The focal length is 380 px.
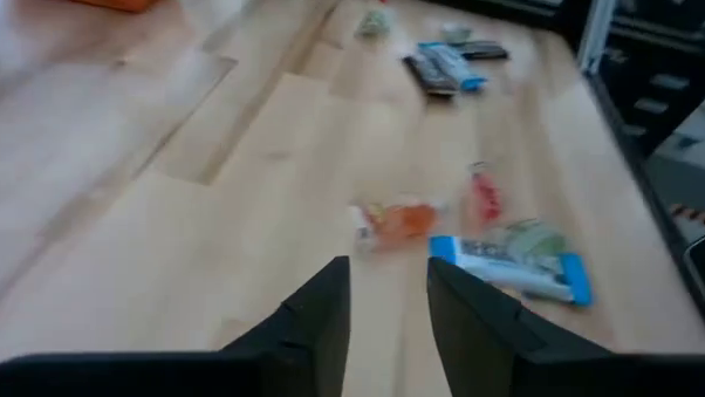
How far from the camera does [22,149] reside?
0.775ft

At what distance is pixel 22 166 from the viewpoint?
227 millimetres

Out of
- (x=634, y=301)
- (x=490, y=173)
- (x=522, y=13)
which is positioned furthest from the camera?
(x=522, y=13)

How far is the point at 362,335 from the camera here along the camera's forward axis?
18.9 centimetres

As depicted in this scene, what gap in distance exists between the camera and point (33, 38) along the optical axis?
321 mm

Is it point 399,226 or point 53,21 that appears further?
point 53,21

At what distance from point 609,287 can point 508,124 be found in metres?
0.169

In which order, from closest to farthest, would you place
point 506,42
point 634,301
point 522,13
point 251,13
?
point 634,301 → point 251,13 → point 506,42 → point 522,13

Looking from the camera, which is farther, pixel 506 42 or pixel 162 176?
pixel 506 42

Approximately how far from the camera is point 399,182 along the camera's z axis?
272mm

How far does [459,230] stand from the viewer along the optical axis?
0.249 m

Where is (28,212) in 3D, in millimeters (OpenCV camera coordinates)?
(-177, 8, 206)

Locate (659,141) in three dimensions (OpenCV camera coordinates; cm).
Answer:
(49.3, -9.2, 60.0)

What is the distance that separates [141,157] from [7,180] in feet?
0.229

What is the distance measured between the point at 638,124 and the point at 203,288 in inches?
26.79

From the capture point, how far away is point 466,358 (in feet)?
0.251

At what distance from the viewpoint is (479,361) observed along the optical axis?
0.071 metres

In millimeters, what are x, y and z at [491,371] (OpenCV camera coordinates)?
(25, 31, 66)

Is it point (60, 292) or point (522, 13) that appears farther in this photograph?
point (522, 13)

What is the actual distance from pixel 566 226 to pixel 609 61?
1.383ft

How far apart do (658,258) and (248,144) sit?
0.299 meters

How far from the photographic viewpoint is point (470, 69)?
1.276ft

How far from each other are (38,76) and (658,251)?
473 millimetres
